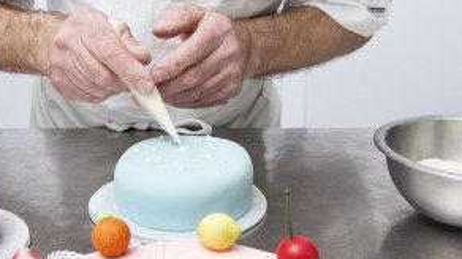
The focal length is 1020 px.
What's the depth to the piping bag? 1.28m
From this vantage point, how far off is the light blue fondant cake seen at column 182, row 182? 1.22m
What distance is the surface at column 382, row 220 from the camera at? 1.28m
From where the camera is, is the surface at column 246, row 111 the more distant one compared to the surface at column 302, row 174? Yes
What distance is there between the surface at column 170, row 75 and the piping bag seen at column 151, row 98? 0.04m
